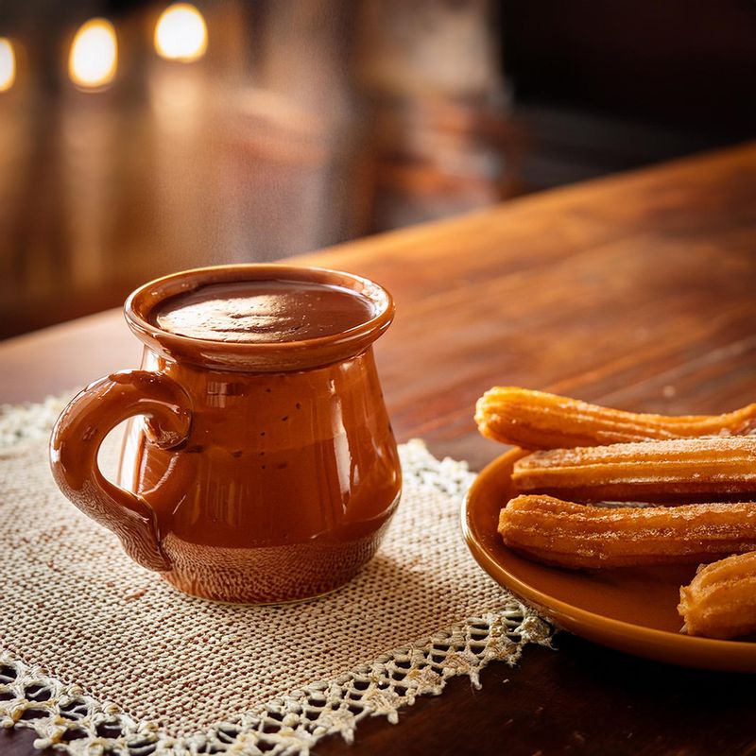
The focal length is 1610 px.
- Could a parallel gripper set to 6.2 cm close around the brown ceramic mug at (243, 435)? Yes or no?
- No.
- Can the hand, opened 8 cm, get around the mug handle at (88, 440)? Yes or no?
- Yes.
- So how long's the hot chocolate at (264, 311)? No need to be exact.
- 7 cm.
